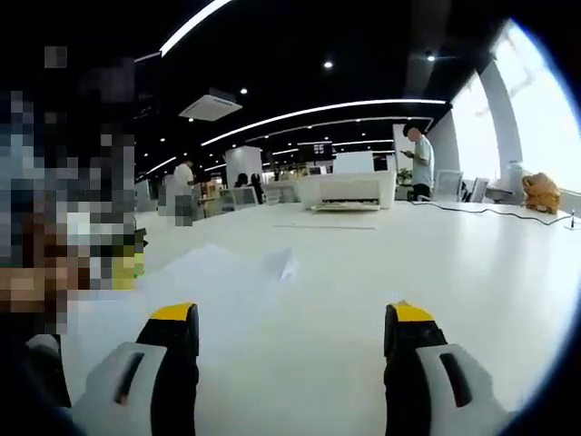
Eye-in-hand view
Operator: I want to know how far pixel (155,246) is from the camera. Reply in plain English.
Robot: The camera is separated from pixel (155,246) by 16.8 inches.
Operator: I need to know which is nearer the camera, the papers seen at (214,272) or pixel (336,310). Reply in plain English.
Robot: Of the papers seen at (214,272) and pixel (336,310), the shallower in depth is pixel (336,310).
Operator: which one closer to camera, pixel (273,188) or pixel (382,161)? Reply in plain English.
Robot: Between pixel (273,188) and pixel (382,161), the lens is nearest to pixel (273,188).
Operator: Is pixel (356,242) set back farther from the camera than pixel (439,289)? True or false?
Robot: true
